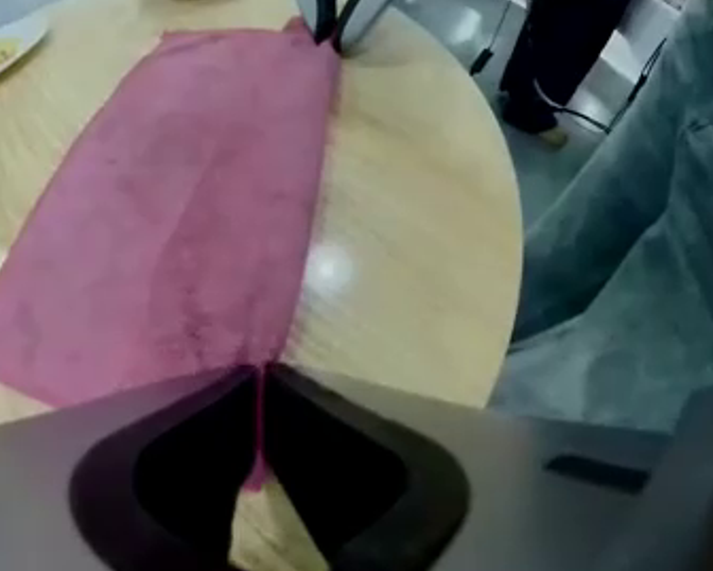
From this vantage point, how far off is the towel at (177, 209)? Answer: 12.9 cm
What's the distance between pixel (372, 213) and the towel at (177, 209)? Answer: 9.3 cm
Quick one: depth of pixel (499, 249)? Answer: 15.8 cm
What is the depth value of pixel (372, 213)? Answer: 15.0 cm
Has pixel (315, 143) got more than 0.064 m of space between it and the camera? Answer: yes
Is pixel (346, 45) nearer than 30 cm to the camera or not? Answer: yes
